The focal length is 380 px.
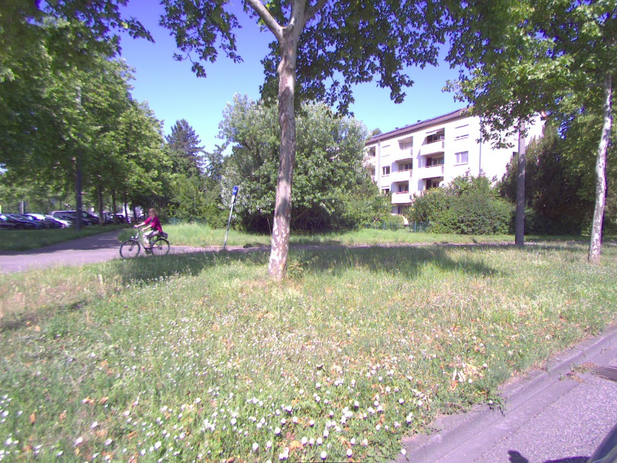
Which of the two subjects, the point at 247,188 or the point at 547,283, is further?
the point at 247,188

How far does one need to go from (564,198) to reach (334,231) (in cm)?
2117

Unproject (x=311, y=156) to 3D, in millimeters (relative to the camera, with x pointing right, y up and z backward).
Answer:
(226, 4434, -23458)

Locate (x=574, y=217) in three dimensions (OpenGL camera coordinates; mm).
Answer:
(24241, 1251, -33744)

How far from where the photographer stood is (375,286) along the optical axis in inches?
284

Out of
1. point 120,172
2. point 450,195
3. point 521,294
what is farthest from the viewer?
point 120,172

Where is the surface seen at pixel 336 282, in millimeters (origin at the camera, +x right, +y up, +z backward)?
(574, -992, -7760)

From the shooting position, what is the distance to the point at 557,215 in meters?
35.7

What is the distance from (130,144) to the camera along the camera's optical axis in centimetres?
3459

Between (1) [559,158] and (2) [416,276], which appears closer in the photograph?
(2) [416,276]

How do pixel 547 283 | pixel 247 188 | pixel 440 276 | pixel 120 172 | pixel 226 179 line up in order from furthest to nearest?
pixel 120 172, pixel 226 179, pixel 247 188, pixel 440 276, pixel 547 283

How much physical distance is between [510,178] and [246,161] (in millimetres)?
25777

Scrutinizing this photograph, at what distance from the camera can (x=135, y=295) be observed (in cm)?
642

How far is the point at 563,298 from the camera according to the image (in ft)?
21.3

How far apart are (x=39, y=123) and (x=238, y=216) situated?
534 inches

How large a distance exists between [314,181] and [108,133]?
20.5 metres

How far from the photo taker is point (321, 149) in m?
23.4

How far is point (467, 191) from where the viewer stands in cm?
3516

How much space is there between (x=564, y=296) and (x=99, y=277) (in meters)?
9.28

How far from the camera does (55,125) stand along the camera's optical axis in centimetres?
2490

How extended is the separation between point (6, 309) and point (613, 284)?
437 inches

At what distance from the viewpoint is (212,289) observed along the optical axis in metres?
7.11
